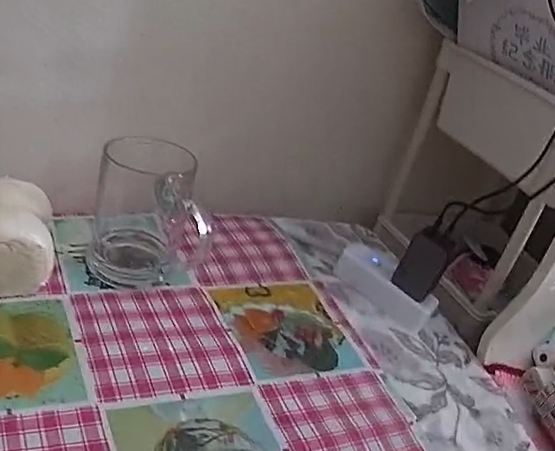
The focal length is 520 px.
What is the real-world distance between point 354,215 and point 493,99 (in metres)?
0.278

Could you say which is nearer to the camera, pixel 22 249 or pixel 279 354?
pixel 22 249

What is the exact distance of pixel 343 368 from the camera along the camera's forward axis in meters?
0.442

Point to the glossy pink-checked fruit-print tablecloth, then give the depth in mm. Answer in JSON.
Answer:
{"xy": [168, 335], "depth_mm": 405}

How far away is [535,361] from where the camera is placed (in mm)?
585

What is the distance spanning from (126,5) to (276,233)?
29.8 centimetres

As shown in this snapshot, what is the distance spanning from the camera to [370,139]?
27.83 inches

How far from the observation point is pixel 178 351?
1.278 ft

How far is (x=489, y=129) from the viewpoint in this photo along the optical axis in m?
0.598

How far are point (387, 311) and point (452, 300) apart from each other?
13.4 cm

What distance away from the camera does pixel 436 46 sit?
0.678 metres

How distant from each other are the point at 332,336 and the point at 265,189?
252 mm

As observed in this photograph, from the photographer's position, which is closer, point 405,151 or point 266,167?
point 266,167

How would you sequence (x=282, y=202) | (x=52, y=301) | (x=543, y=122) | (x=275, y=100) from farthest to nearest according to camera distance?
(x=282, y=202) > (x=275, y=100) > (x=543, y=122) > (x=52, y=301)

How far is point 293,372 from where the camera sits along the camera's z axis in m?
0.415

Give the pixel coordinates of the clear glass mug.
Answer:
(143,225)

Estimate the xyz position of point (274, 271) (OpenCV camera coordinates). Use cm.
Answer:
(-0.3, 4.7, 53.7)

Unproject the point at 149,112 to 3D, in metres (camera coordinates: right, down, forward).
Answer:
(-0.132, -0.126, 0.549)

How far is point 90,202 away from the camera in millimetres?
563
